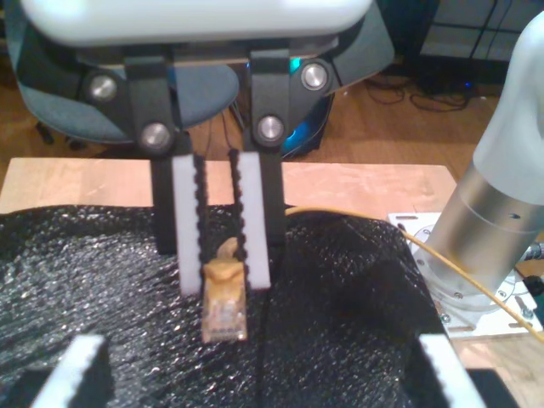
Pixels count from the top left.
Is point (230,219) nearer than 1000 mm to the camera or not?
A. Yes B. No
A. Yes
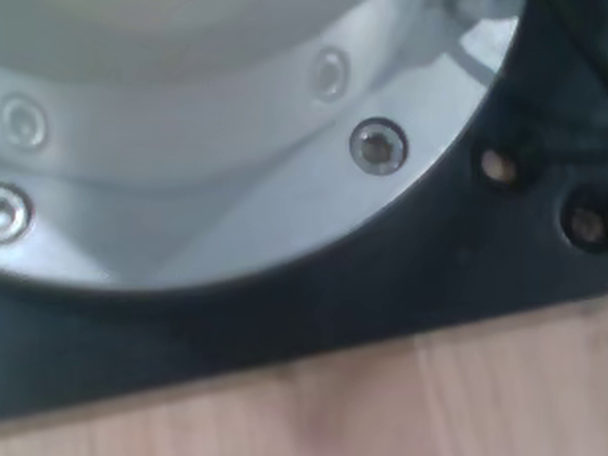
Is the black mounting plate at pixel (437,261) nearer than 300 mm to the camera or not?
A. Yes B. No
A. Yes
